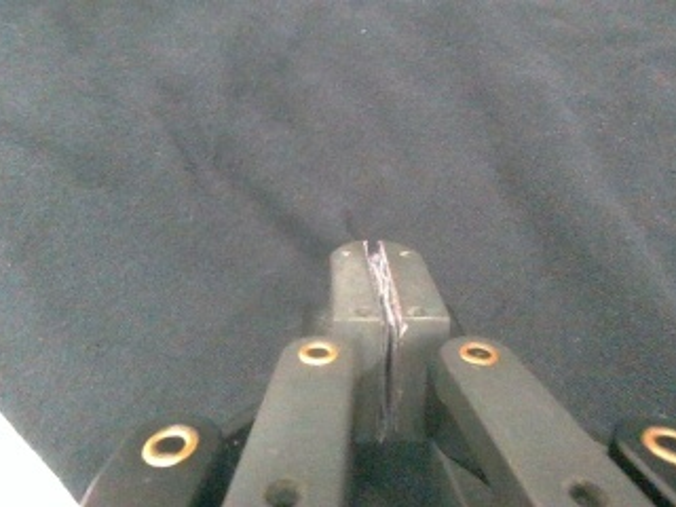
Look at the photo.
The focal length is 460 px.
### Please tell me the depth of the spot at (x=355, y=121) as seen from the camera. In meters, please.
Somewhere near 0.180 meters.

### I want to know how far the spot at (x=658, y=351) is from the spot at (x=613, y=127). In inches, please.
Approximately 3.4 inches.

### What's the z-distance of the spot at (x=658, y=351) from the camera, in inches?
Its depth is about 5.3 inches.

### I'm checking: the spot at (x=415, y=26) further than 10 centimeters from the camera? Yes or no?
yes

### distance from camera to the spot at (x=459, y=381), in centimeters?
Around 6.8 centimeters.

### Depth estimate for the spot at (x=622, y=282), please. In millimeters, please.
The spot at (x=622, y=282) sits about 142 millimeters away.

